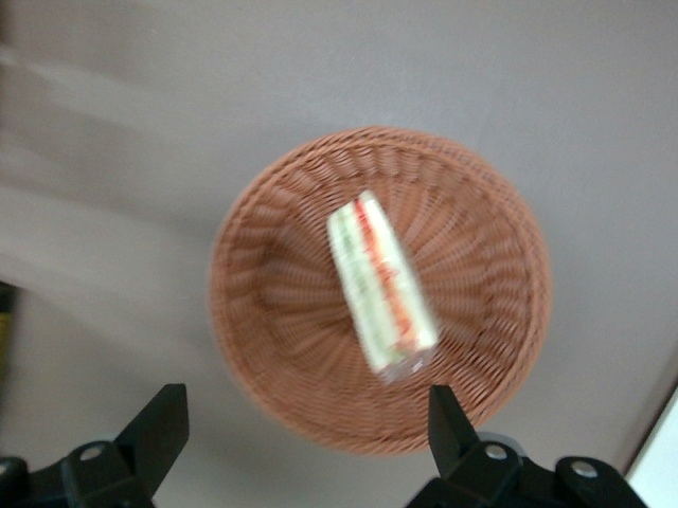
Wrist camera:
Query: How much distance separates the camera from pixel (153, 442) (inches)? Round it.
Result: 5 in from the camera.
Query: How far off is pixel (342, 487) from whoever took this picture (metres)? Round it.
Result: That's 0.45 m.
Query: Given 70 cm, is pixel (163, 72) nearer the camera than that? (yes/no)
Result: yes
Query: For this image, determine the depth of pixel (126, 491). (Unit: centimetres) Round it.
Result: Pixel (126, 491) sits about 9 cm away.
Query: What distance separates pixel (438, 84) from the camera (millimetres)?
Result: About 370 mm from the camera.
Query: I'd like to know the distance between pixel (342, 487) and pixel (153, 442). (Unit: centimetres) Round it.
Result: My estimate is 39 cm.
